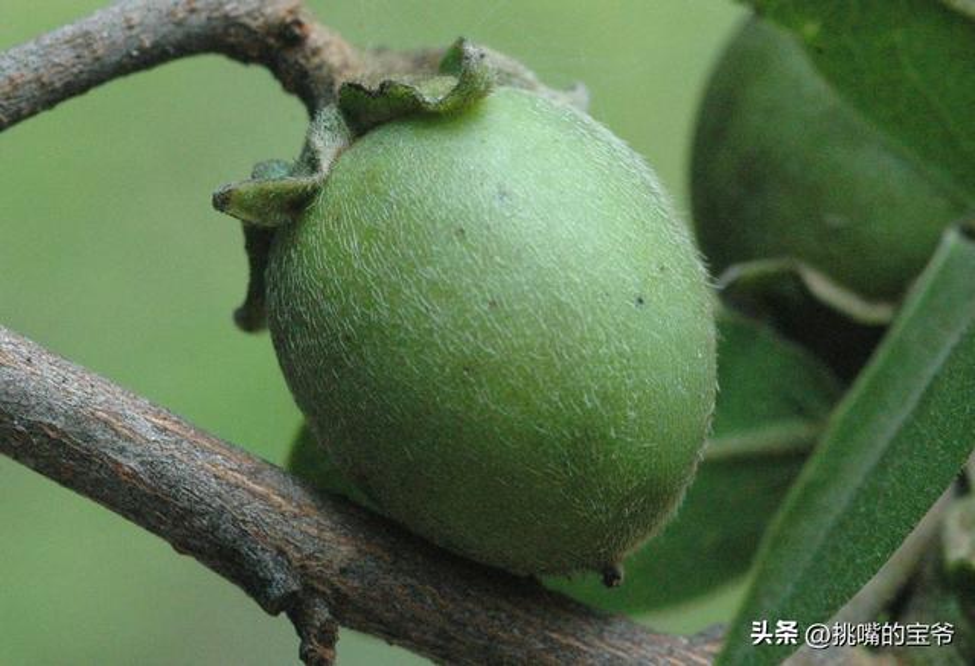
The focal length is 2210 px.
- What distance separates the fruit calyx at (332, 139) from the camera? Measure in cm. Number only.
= 13.3
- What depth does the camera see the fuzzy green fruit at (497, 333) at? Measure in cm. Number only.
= 12.5
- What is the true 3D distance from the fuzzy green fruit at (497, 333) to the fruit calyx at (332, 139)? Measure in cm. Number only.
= 1.8
